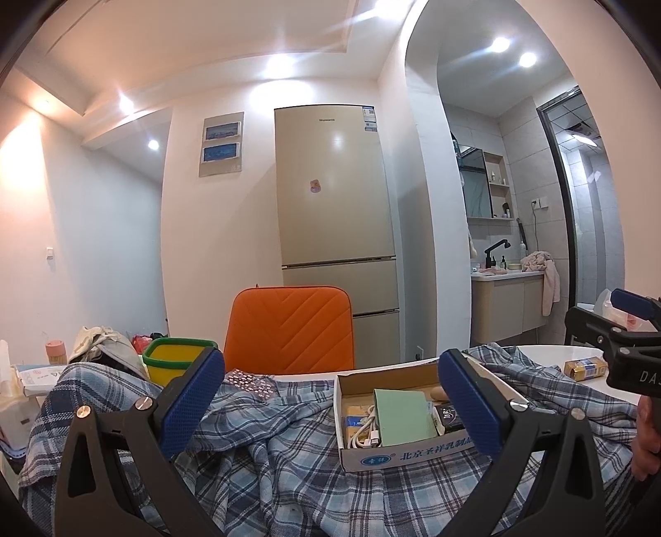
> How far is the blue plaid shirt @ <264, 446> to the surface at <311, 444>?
64 mm
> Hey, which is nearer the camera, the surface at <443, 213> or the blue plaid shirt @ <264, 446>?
the blue plaid shirt @ <264, 446>
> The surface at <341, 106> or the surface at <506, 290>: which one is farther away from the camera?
the surface at <506, 290>
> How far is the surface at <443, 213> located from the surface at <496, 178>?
1040 mm
